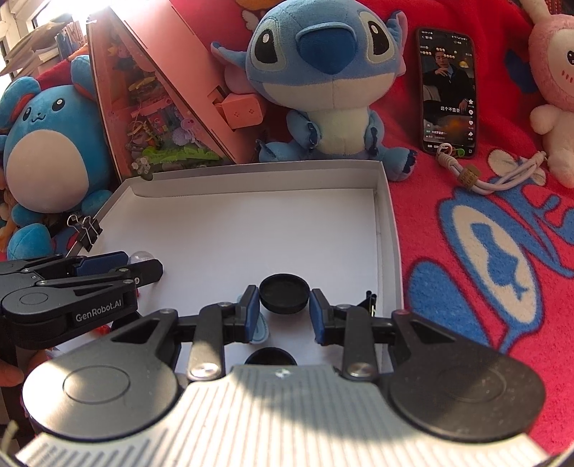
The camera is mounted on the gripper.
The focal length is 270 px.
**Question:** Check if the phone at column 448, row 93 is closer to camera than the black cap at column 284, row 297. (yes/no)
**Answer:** No

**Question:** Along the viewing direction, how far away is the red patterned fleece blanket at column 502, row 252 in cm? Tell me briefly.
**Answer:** 16.3 centimetres from the camera.

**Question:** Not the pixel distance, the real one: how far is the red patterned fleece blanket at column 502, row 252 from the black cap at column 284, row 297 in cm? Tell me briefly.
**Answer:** About 18.0 centimetres, straight-line.

